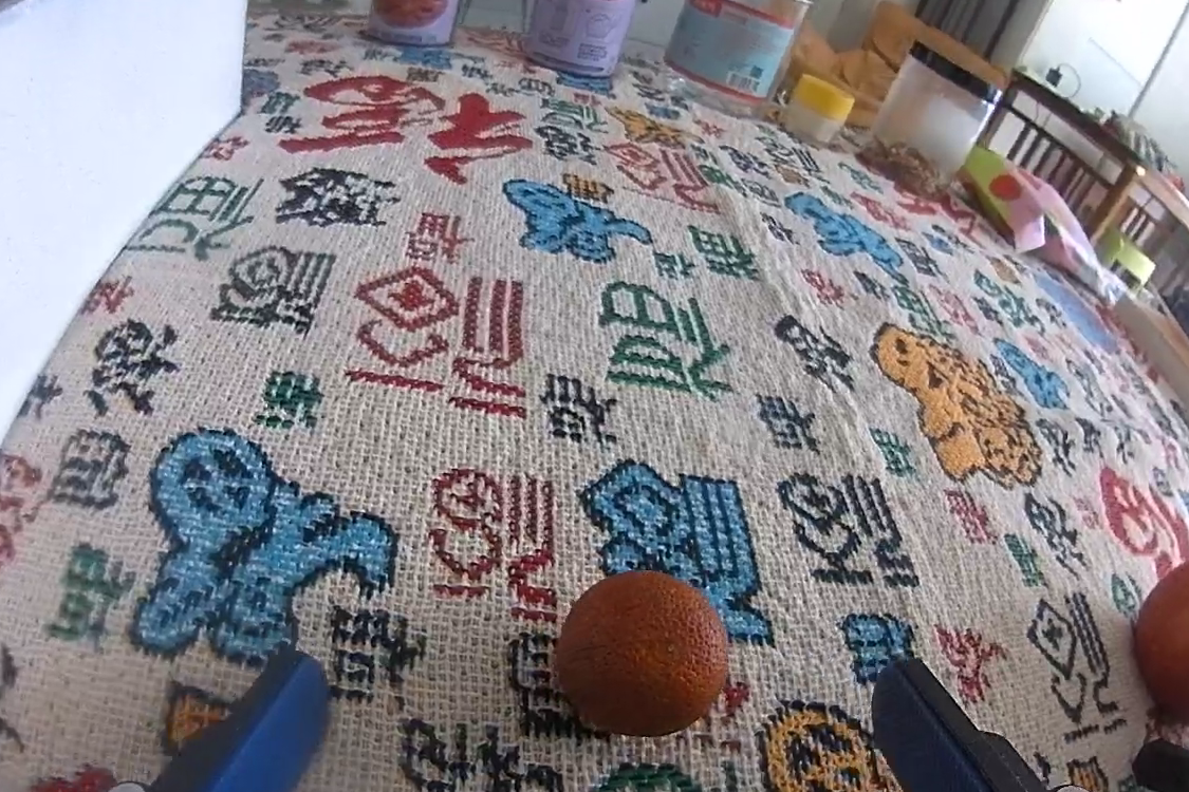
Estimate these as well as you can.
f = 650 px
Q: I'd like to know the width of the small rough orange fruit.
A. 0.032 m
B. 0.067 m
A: A.
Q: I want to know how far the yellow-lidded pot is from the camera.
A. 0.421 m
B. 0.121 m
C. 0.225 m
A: A.
